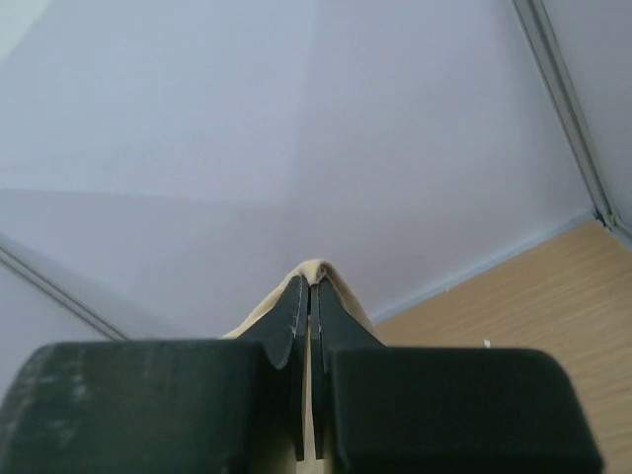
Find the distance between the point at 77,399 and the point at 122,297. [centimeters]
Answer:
110.4 cm.
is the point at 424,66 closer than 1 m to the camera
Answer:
Yes.
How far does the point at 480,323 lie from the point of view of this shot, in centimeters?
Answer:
79.2 cm.
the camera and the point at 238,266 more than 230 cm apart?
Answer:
No.
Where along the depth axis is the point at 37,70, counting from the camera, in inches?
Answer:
27.6 in.
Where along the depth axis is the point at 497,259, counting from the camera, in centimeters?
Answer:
88.6 cm.
